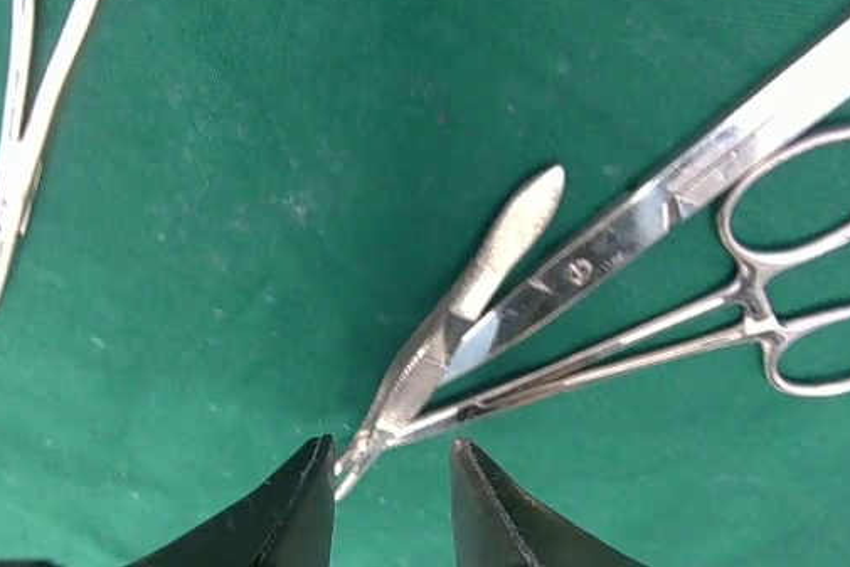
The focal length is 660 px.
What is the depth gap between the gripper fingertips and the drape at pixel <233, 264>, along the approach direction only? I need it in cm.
approx. 1.2 cm
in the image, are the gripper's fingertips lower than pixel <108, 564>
no
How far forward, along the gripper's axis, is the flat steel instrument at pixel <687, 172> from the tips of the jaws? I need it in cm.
approx. 0.8 cm
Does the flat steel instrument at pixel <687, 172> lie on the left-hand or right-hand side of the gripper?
right
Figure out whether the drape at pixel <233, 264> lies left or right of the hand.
left
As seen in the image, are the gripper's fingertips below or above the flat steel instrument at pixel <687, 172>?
below
